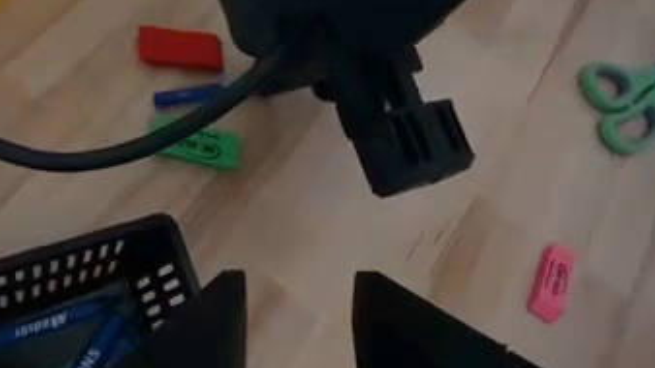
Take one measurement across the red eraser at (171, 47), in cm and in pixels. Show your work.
Real span ≈ 4.6 cm
Edge pixels: (139, 44), (222, 53)
Span in the image = √((222 - 139)² + (53 - 44)²) = 83 px
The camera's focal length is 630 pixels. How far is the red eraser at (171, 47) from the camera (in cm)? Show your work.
Depth = focal length × real span / span in the image = 630 × 4.6 / 83 = 34.9 cm
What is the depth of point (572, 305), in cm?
41.0
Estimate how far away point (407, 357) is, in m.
0.078
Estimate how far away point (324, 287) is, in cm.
34.3
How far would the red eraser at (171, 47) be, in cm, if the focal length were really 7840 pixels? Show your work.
Depth = focal length × real span / span in the image = 7840 × 4.6 / 83 = 434.5 cm
